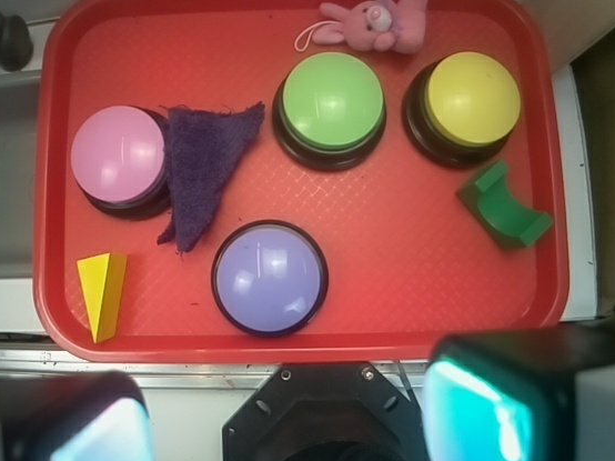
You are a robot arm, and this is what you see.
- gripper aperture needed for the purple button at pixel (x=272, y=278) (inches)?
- 3.1 in
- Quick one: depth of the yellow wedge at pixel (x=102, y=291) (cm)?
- 25.7 cm
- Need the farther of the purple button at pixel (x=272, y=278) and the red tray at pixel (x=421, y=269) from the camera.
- The red tray
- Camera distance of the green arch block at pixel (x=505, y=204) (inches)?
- 10.9 in
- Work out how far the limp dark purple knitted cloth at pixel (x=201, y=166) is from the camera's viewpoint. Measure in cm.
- 25.4 cm
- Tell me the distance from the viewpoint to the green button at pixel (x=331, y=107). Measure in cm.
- 25.1 cm
